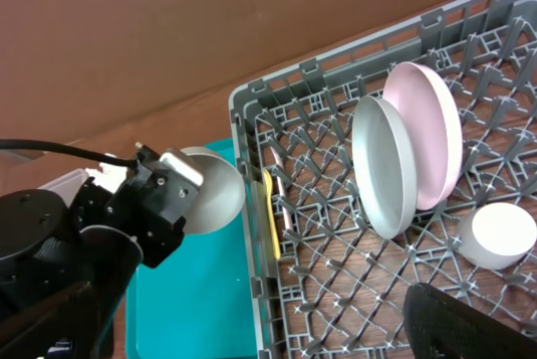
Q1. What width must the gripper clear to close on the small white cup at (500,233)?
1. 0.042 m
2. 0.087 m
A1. 2.

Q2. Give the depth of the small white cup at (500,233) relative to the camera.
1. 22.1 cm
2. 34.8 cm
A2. 2.

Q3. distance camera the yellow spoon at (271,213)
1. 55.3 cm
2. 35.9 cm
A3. 1.

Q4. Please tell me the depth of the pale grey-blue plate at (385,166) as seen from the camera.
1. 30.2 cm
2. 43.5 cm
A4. 2.

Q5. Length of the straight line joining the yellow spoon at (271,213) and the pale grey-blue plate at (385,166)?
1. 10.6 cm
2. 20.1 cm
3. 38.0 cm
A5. 2.

